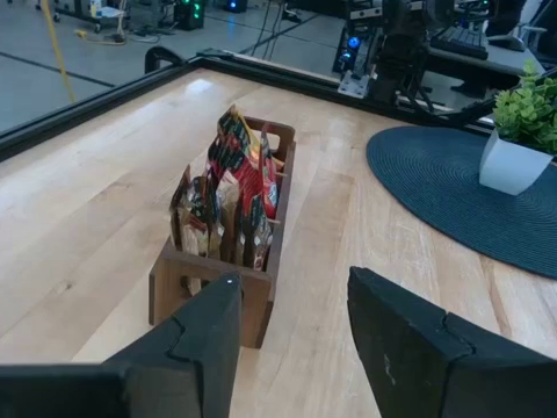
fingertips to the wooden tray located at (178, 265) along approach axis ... 103 mm.
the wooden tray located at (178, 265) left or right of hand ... Left.
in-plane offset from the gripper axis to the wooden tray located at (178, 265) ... Left by 58 mm; down by 51 mm.
